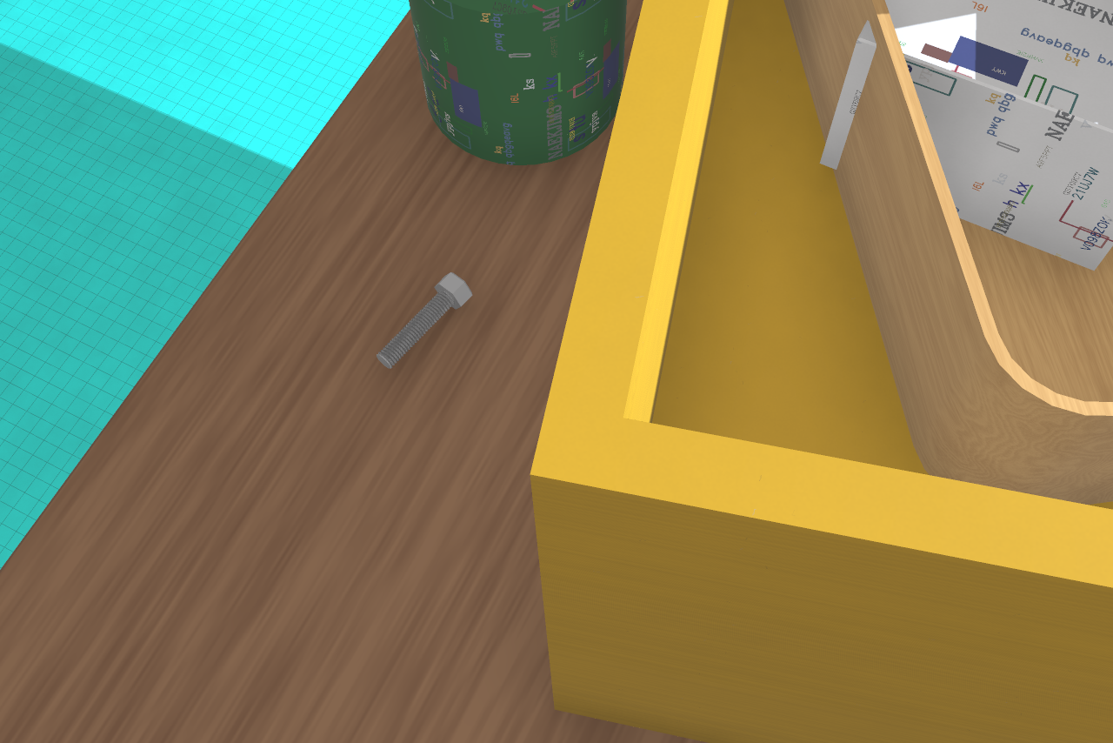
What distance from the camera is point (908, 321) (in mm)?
431

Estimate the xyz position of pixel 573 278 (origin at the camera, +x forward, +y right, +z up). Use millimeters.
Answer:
(480, 7, 38)

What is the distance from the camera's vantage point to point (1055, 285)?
0.468 metres

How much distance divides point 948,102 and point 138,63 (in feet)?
3.895

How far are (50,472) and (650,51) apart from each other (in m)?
1.071

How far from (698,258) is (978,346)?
0.452 ft

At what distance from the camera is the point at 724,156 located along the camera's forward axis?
1.648 feet

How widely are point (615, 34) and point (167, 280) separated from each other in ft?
3.013

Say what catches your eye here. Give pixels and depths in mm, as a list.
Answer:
- bolt (424, 319): 463 mm

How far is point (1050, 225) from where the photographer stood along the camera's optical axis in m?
0.460

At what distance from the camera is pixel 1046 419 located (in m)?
0.362

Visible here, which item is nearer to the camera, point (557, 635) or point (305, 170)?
point (557, 635)

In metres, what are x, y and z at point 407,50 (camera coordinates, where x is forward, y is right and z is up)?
(0.535, -0.067, 0.145)

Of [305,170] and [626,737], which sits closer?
[626,737]

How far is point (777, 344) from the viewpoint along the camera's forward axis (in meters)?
0.462

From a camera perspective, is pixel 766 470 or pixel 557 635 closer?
pixel 766 470

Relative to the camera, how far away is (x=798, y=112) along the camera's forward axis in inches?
20.14

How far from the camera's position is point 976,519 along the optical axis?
203 millimetres
